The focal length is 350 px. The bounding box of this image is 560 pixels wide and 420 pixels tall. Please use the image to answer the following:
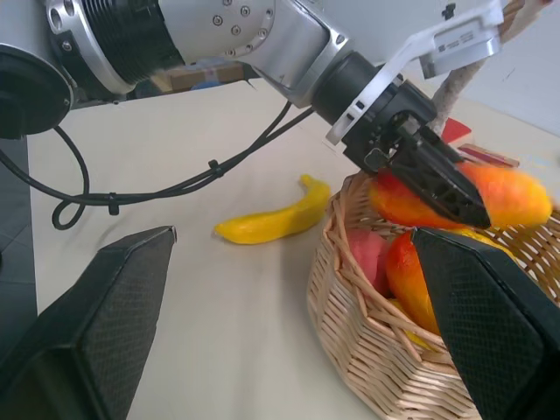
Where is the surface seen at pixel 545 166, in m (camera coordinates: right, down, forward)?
(0.403, -0.061, 0.518)

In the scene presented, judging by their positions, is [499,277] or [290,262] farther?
[290,262]

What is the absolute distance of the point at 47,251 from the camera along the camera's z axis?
0.333m

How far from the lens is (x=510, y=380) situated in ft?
0.202

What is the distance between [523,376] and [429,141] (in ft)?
0.564

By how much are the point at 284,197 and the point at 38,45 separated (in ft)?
0.919

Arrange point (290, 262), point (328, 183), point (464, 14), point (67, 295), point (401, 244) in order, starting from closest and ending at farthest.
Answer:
1. point (67, 295)
2. point (464, 14)
3. point (401, 244)
4. point (290, 262)
5. point (328, 183)

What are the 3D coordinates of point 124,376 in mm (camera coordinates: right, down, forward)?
(-29, 33, 67)

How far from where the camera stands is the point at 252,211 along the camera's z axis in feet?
1.285

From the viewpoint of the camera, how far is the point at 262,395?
0.795 ft

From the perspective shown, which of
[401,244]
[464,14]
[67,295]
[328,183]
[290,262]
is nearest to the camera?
[67,295]

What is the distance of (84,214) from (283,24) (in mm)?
293

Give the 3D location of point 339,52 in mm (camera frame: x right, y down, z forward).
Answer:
(38, -91, 204)

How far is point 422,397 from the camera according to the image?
20.5 centimetres

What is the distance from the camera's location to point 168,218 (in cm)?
37.5

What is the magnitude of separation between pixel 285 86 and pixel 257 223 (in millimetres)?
153

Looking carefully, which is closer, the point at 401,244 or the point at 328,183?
the point at 401,244

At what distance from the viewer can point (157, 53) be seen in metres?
0.198

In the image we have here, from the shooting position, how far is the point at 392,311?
186 millimetres

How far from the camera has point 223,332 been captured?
27.8cm

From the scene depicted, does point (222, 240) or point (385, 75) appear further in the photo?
point (222, 240)

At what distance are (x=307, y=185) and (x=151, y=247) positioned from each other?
0.345 metres

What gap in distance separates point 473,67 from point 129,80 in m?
0.224
